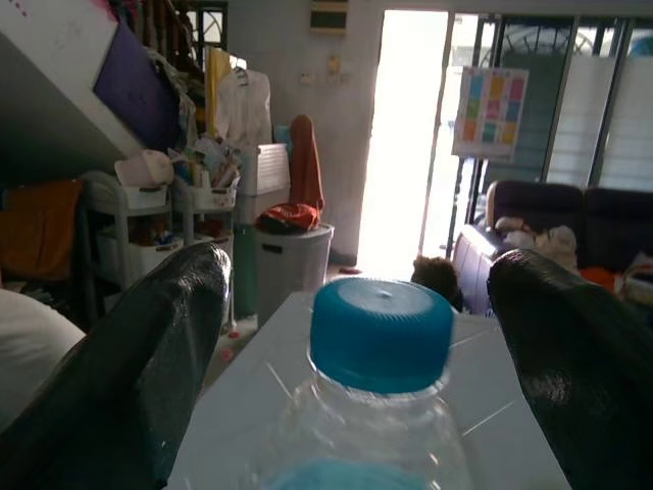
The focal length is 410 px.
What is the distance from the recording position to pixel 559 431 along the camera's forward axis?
74 mm

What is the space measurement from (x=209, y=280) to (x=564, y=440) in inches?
2.82

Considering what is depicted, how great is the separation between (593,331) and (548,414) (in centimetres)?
2.2

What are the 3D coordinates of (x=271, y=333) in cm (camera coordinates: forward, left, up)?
(53.2, 7.0, -12.1)

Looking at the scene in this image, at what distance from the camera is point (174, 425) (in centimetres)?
7.6

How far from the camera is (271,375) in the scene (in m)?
0.436

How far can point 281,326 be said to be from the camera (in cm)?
55.7

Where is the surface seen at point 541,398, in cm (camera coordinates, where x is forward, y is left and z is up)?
(8.0, -4.1, -3.1)

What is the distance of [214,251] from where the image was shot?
9.2 centimetres

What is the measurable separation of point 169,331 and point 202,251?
2.5 centimetres

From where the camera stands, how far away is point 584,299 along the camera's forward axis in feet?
0.227

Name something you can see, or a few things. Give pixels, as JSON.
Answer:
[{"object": "blue-capped water bottle", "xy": [381, 347]}]

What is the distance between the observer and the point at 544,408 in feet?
0.258

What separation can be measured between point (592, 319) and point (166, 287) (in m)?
0.070

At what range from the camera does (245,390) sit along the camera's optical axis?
1.331ft
